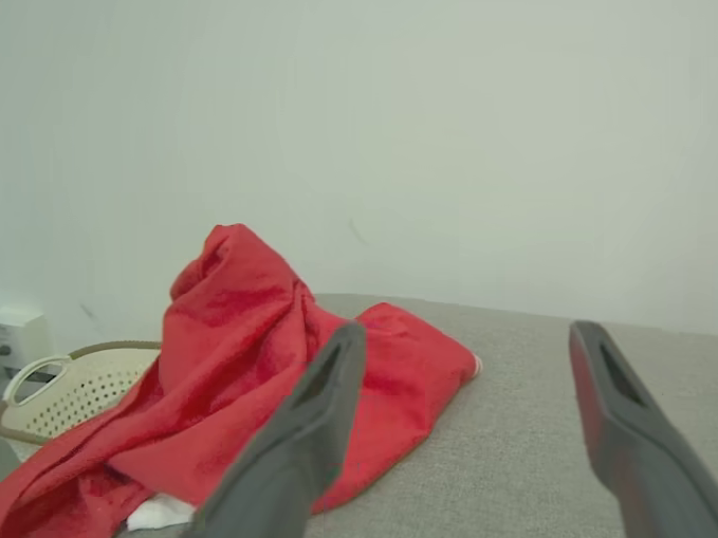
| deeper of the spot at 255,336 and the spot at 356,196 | The spot at 356,196 |
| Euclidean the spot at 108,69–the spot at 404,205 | 16.7 inches |
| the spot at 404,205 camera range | 25.6 inches |
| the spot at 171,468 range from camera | 10.1 inches |
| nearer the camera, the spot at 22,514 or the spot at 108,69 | The spot at 22,514 |
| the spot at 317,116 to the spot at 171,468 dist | 19.3 inches |
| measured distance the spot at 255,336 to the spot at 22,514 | 5.6 inches |
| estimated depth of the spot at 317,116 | 25.8 inches |
